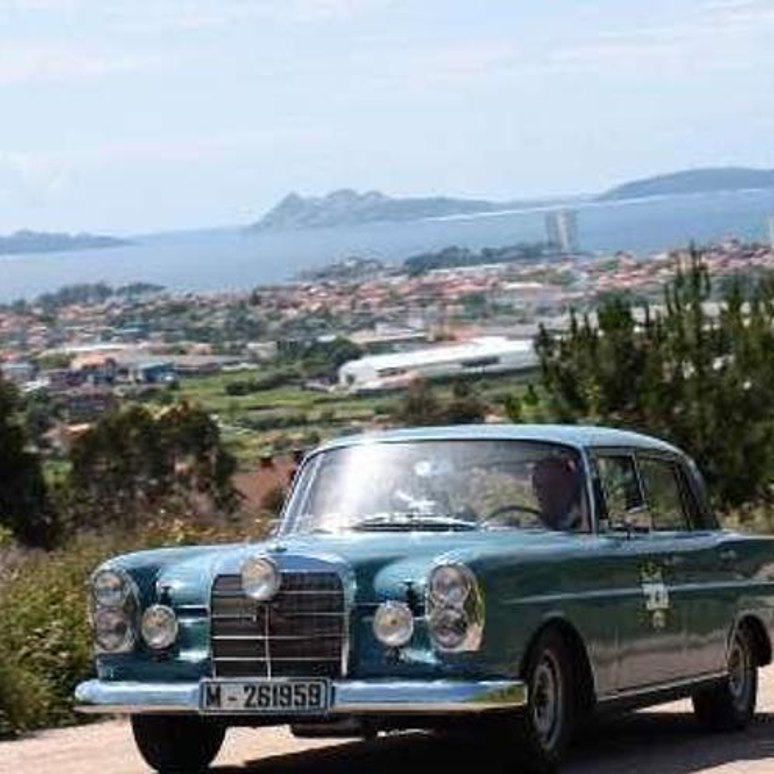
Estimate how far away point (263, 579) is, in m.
10.289
